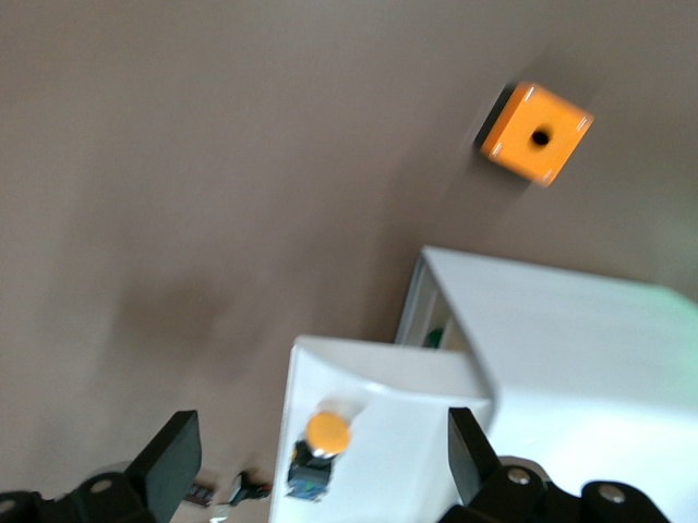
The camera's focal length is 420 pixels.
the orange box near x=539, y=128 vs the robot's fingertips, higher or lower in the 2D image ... higher
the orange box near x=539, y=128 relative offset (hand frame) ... right 20.6 cm, then up 16.6 cm, then forward 28.5 cm
